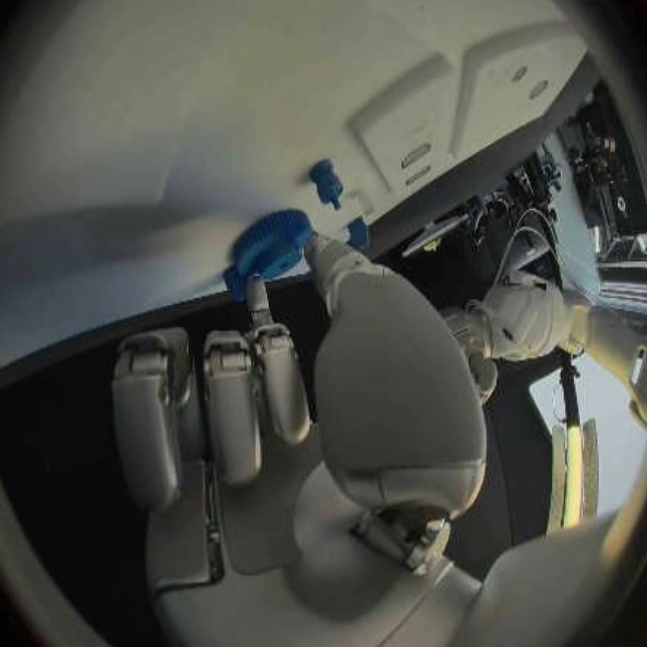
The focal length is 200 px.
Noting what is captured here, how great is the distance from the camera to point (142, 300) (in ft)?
0.327

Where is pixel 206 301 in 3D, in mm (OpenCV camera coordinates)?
(-139, -20, 208)

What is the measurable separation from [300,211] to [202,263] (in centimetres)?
7.2

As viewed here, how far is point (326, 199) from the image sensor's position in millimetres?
98

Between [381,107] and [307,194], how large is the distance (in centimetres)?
6.1

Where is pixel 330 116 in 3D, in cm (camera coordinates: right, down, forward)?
(0.4, -6.8, 6.4)

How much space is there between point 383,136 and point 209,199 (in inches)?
3.51

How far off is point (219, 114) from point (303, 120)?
0.033 metres

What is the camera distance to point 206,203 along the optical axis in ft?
0.236

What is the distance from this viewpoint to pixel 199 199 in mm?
67

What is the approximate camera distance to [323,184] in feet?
0.307

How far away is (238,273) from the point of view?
0.469 ft

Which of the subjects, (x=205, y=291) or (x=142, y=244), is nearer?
(x=142, y=244)

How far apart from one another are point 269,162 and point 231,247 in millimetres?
62

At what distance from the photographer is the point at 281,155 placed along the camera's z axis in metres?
0.073

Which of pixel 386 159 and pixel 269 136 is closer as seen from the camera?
pixel 269 136

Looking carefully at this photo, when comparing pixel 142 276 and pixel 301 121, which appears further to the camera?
pixel 142 276

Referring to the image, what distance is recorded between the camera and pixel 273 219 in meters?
0.110

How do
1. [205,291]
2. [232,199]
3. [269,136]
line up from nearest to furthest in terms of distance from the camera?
[269,136] < [232,199] < [205,291]

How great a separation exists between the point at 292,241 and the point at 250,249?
0.093 ft

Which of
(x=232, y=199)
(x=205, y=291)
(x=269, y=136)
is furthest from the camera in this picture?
(x=205, y=291)

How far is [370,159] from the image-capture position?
10.6 centimetres

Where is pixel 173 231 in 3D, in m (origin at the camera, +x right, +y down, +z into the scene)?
(-0.071, -0.034, 0.072)
